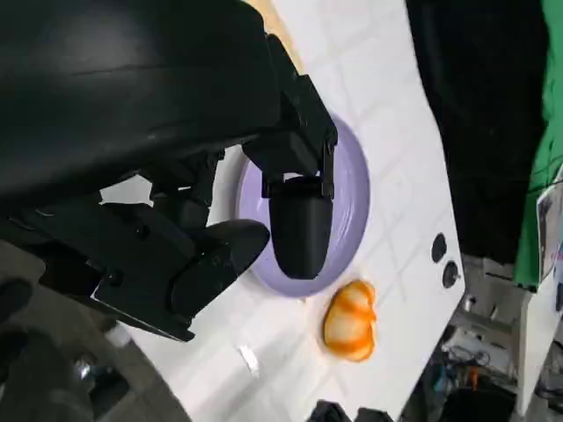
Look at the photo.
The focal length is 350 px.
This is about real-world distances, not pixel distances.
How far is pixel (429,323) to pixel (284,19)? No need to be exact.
59 centimeters
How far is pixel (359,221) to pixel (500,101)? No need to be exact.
54 centimeters
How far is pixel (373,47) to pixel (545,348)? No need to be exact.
131 centimeters
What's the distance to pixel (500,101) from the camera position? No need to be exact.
73 centimeters
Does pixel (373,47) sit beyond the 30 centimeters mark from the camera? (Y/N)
Y
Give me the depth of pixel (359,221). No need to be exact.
43 centimeters
